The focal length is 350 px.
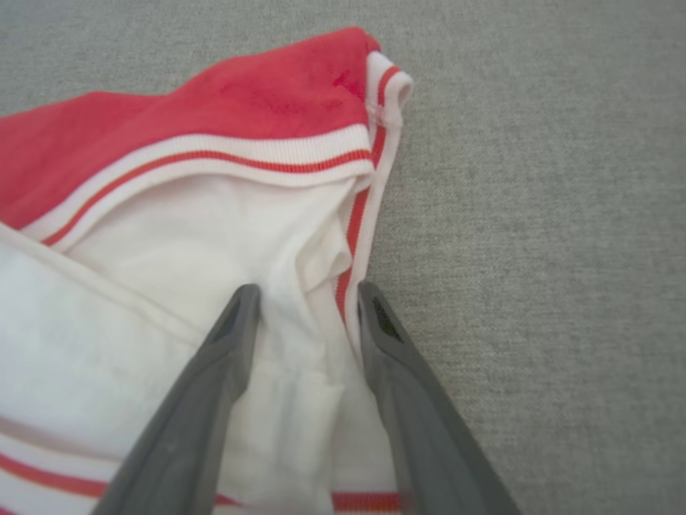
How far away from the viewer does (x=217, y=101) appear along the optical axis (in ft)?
0.360

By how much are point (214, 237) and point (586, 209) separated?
10.9cm

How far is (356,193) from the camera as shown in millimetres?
107

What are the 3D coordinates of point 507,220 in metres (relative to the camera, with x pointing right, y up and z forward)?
(0.047, 0.011, 0.104)

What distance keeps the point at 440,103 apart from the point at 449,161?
2.4cm

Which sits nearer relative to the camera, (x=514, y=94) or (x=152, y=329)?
(x=152, y=329)

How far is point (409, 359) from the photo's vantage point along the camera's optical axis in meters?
0.076

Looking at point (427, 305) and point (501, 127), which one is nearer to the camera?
point (427, 305)

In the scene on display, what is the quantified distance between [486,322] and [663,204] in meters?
0.065

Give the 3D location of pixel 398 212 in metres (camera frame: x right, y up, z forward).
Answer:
(0.017, 0.014, 0.107)

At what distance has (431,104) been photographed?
124 millimetres

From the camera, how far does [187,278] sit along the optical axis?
101 millimetres

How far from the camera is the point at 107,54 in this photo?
148mm

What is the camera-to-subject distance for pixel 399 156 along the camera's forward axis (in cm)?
11.5

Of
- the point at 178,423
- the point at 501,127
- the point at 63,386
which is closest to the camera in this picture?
the point at 178,423

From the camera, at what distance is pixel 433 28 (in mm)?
141

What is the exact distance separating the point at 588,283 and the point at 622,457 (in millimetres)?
43

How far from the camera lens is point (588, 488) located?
0.076m

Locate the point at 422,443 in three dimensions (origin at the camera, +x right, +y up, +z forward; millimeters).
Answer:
(15, -34, 62)

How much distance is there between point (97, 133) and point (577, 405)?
16.3 centimetres

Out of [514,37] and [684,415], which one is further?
[514,37]

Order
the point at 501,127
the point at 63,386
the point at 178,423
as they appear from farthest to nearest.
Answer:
1. the point at 501,127
2. the point at 63,386
3. the point at 178,423

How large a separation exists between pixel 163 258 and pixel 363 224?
0.203ft
